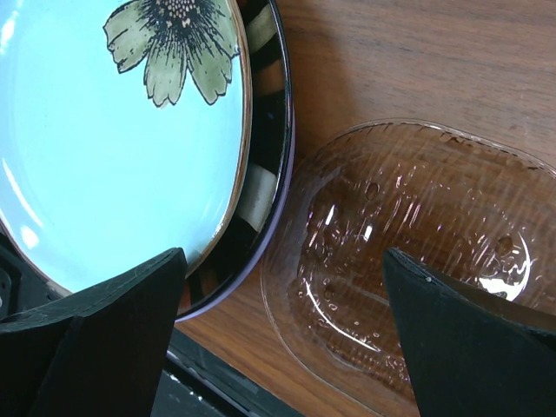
If I poke the flower @ <182, 35> on its left side, will it slide toward the centre of the photo? Yes.
If the gripper visits the flower @ <182, 35> and then comes home, is the homeward part of the trip rightward as seen from the wrist camera? Yes.
